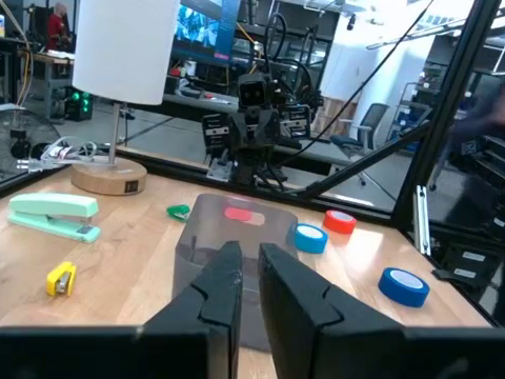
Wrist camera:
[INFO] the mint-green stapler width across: 5 cm.
